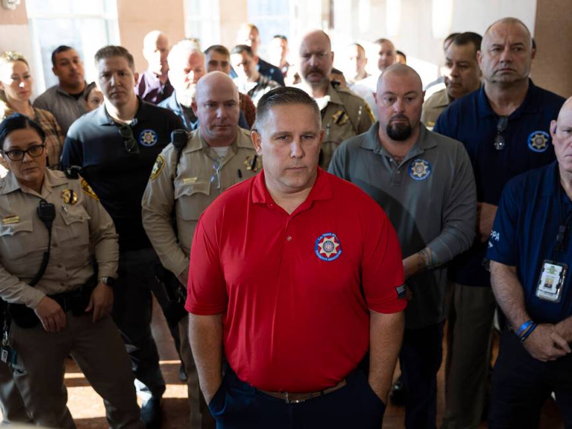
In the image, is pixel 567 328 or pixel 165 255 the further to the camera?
pixel 165 255

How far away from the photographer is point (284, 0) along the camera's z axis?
14.3 metres

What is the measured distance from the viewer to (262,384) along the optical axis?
71.7 inches

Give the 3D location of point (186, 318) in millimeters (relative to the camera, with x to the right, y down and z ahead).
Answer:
(-501, 521, 2784)

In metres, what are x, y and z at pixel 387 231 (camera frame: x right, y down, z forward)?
(0.33, 0.06, 1.80)

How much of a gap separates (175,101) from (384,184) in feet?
6.38

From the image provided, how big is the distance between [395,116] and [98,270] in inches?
62.7

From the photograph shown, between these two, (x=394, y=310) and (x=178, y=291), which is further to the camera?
(x=178, y=291)

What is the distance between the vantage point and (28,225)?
247cm

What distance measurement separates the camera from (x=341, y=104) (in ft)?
12.1

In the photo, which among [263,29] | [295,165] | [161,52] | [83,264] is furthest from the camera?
[263,29]

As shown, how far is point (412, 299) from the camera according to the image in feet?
8.40

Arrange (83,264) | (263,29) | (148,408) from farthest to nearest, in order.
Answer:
(263,29) > (148,408) > (83,264)

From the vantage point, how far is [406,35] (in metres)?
8.55

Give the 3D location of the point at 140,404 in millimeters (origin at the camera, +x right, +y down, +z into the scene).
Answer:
(-870, 1134, 3317)

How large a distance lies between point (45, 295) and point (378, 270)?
155 cm

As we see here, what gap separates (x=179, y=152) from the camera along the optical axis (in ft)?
9.02

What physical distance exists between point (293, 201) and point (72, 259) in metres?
1.31

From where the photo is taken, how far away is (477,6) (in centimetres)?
531

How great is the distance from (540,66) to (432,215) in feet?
6.81

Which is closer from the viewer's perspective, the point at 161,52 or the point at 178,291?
the point at 178,291

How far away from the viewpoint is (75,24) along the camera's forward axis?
28.1 ft

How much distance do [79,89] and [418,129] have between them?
9.04ft
